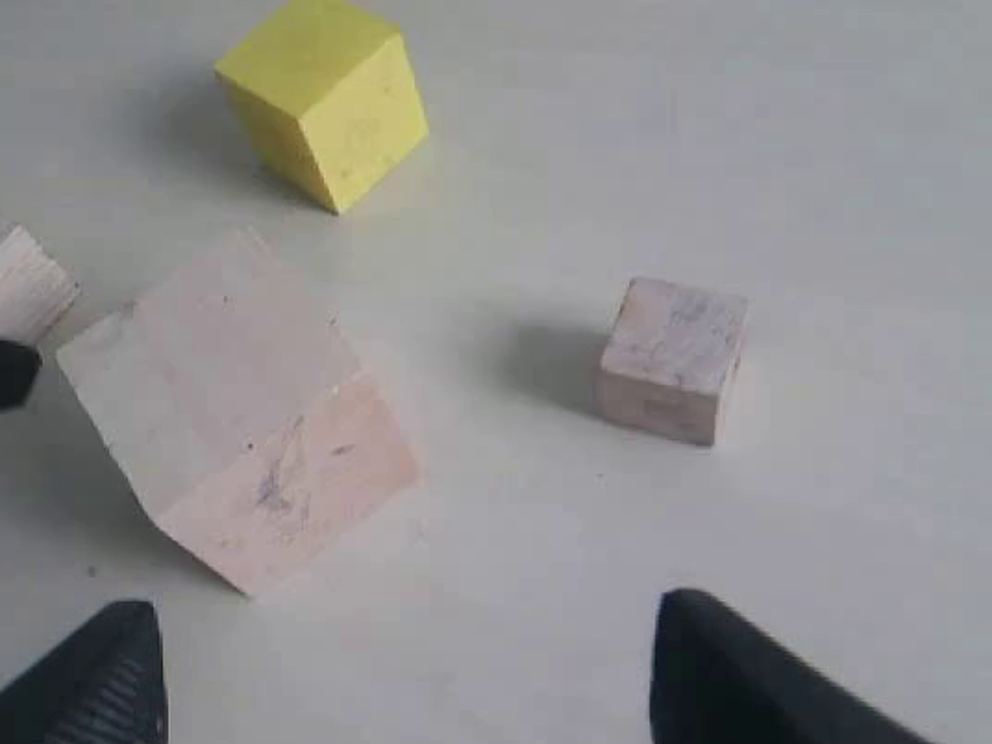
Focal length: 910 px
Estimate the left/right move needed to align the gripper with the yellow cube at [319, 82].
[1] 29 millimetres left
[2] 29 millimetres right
1
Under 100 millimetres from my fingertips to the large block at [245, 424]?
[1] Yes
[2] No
2
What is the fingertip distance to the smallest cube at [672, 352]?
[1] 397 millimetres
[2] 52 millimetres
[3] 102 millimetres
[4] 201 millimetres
4
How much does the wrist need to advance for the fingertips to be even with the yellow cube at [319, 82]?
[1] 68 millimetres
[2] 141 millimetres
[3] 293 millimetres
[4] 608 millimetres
3
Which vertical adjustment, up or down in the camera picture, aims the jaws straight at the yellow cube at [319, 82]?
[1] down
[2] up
2
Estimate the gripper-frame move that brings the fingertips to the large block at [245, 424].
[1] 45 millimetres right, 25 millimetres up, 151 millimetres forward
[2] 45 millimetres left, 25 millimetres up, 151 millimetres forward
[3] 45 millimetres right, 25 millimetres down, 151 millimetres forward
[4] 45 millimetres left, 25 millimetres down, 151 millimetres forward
4
